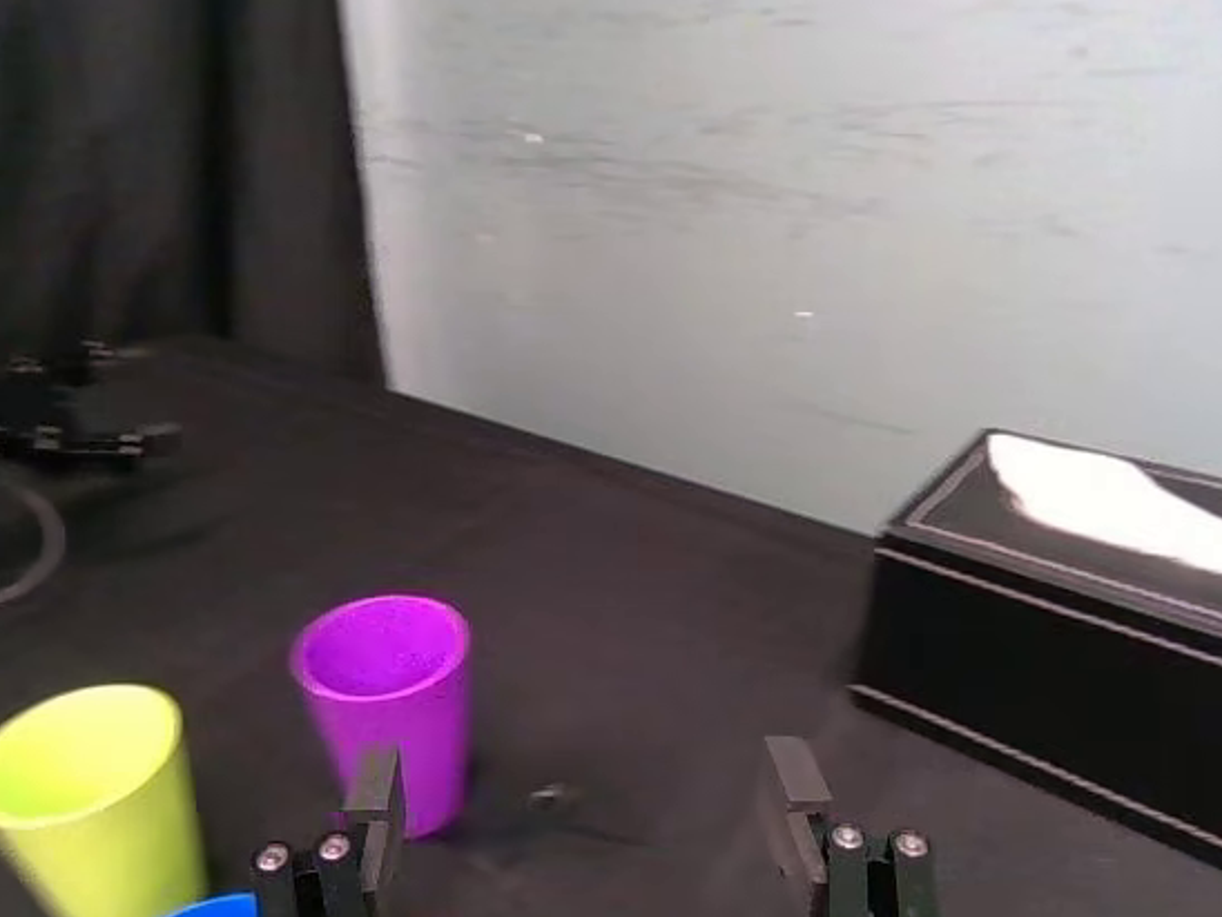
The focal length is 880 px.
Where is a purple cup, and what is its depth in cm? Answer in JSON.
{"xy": [389, 703], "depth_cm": 30.4}
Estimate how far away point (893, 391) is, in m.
0.746
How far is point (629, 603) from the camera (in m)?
0.484
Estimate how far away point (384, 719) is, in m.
0.308
